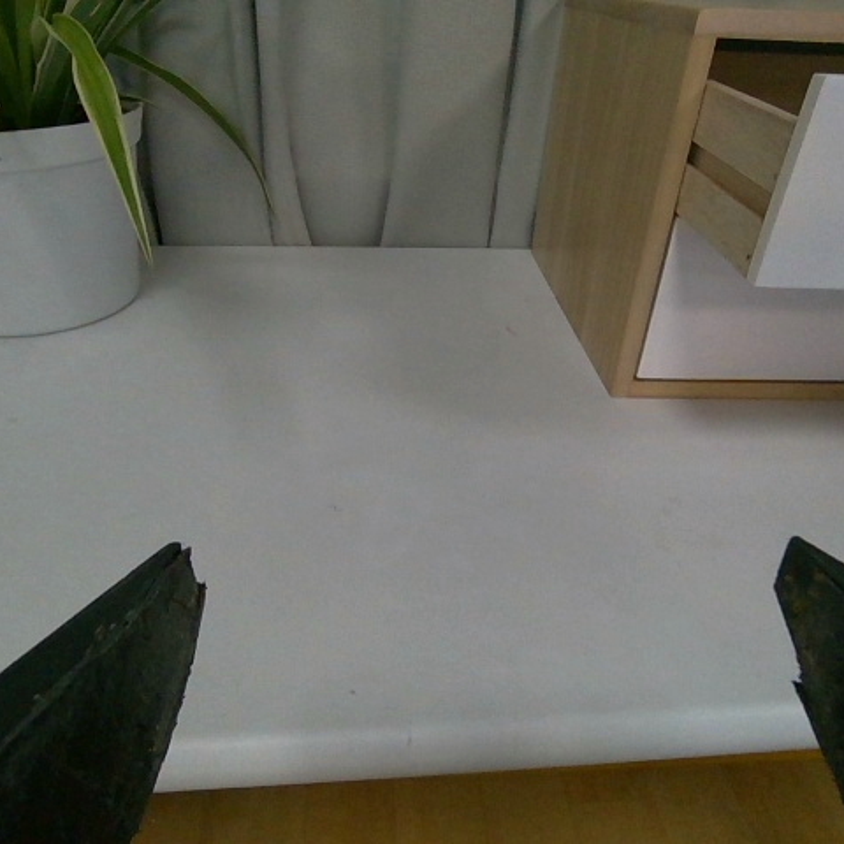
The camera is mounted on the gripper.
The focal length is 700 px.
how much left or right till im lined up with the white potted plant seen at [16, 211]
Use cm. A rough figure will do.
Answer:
25 cm left.
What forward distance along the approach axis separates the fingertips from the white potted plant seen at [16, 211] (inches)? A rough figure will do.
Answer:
14 in.
